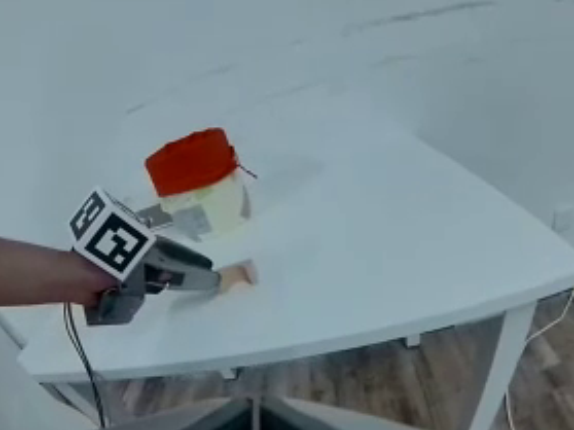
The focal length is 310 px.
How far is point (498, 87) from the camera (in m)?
0.638
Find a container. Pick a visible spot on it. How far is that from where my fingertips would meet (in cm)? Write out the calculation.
Where the fingertips would meet: at (236, 393), depth: about 10.7 cm
Container: at (194, 171), depth: about 56.0 cm
Ahead = object depth - fingertip depth = 56.0 - 10.7 = 45.3 cm
Right of the fingertips: about -10.7 cm
Down from the fingertips: about -19.4 cm
Total distance = sqrt(ahead^2 + right^2 + down^2) = sqrt(45.3^2 + (-10.7)^2 + (-19.4)^2) = 50.4 cm
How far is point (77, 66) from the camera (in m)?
0.707
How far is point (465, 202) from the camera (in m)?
0.425
